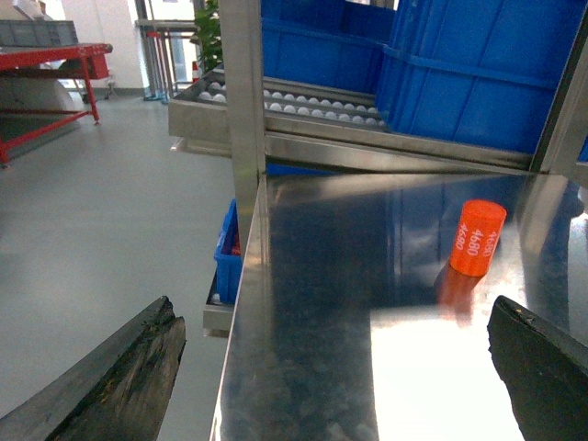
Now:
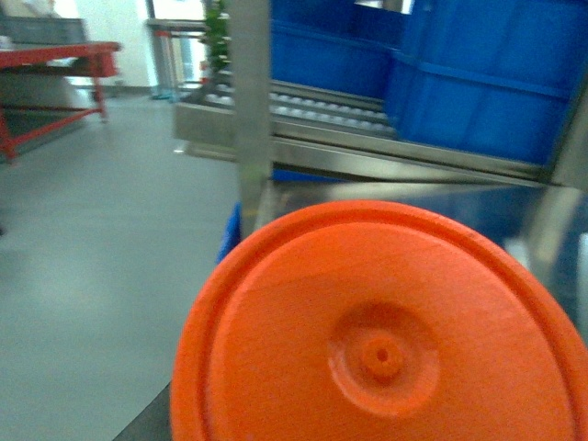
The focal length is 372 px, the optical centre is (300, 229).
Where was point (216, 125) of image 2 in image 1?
[210, 121]
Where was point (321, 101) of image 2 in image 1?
[313, 97]
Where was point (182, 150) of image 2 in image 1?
[176, 147]
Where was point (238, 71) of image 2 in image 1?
[230, 68]
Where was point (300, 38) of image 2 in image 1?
[292, 35]
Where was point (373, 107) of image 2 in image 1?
[364, 102]
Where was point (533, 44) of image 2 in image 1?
[518, 36]
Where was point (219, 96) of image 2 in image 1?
[212, 94]
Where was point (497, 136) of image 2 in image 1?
[486, 127]
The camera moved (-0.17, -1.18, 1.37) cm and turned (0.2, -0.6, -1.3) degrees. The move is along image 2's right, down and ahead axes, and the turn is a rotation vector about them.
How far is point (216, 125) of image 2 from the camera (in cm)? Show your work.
Same point in image 1: (210, 121)
Lens distortion: small
Without the rotation = (210, 121) rotated by (-0.2, 0.6, 1.3) degrees = (217, 121)
Disparity in y = 121 - 125 = -4 px, too small to triangulate
Estimated depth ~ 71.7 cm
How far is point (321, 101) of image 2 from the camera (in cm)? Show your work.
Same point in image 1: (313, 97)
Lens distortion: small
Without the rotation = (313, 97) rotated by (-0.2, 0.6, 1.3) degrees = (320, 99)
Disparity in y = 99 - 101 = -2 px, too small to triangulate
Estimated depth ~ 111.1 cm
